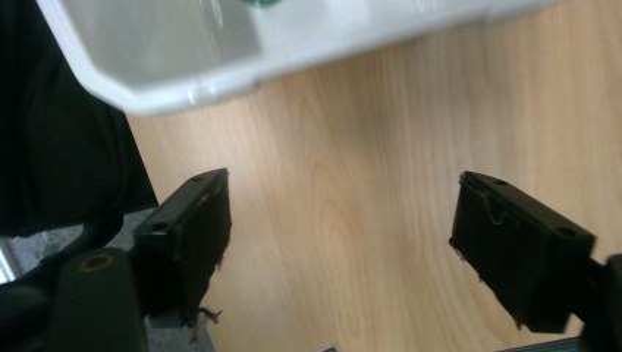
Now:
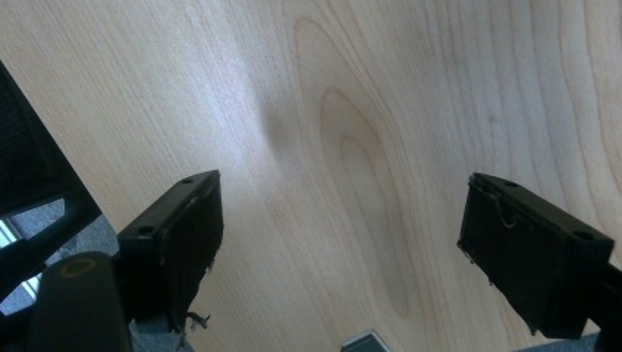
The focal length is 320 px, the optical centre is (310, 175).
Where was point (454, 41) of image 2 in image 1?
[395, 183]
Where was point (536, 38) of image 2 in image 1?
[437, 187]
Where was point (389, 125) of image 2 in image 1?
[358, 221]
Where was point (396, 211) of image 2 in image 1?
[357, 269]
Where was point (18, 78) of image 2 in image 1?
[149, 169]
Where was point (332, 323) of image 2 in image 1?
[310, 336]
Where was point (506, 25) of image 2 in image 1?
[422, 179]
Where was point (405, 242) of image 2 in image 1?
[360, 288]
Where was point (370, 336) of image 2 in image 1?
[333, 348]
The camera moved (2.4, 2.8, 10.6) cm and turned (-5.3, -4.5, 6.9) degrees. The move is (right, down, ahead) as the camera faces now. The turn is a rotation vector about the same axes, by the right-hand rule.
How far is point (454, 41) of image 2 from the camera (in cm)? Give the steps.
Match in image 1: (395, 183)
Lens distortion: small
Corrected for the turn = (395, 183) rotated by (5.3, 4.5, -6.9) degrees = (421, 141)
Parallax in y = 141 - 41 = 100 px
Pixels from centre = 141 - 175 = -34 px
Depth = (focal length × move down - pixels from centre × move ahead) / parallax = (320 × 2.8 - (-34) × 10.6) / 100 = (896 - (-360.4)) / 100 = 1256.4 / 100 = 12.6 cm
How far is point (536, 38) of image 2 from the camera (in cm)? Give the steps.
Match in image 1: (437, 187)
Lens distortion: small
Corrected for the turn = (437, 187) rotated by (5.3, 4.5, -6.9) degrees = (466, 140)
Parallax in y = 140 - 38 = 102 px
Pixels from centre = 140 - 175 = -35 px
Depth = (focal length × move down - pixels from centre × move ahead) / parallax = (320 × 2.8 - (-35) × 10.6) / 102 = (896 - (-371)) / 102 = 1267 / 102 = 12.4 cm
